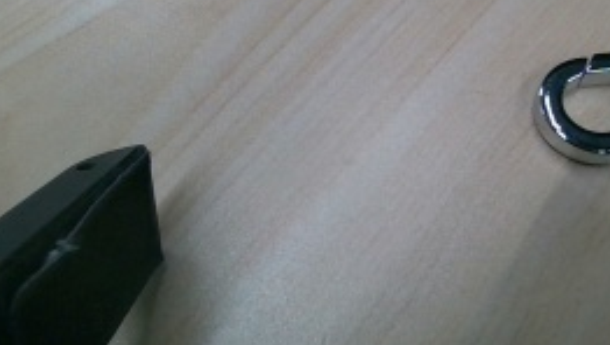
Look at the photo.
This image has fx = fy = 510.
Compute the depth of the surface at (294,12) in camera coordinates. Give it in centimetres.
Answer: Around 12.0 cm.
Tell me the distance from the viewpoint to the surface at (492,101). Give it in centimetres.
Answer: The surface at (492,101) sits about 10.7 cm away.
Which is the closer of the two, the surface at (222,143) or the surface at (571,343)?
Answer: The nearer one is the surface at (571,343).
